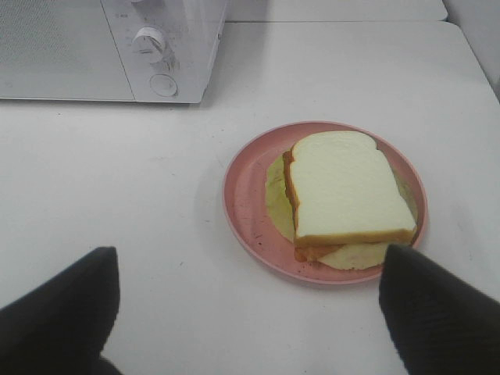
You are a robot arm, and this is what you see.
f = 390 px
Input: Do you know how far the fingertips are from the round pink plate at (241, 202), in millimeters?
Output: It measures 314 mm.
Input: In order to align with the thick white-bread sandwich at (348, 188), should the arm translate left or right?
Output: Right, no doubt.
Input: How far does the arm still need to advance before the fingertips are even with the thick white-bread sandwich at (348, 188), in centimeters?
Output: Roughly 24.7 cm ahead of the tips.
